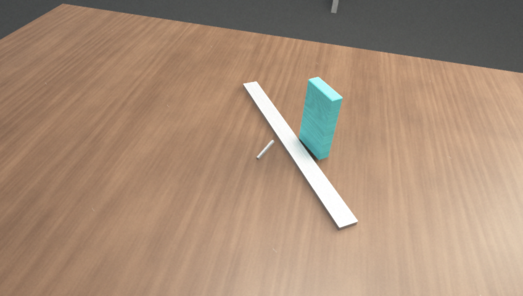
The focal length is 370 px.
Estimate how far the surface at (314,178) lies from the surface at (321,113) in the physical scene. 6.3 cm
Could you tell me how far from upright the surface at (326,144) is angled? 0 degrees
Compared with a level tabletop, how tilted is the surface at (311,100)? 90 degrees
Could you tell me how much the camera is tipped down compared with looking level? 42 degrees
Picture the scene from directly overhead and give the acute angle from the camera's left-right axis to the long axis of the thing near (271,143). 60 degrees
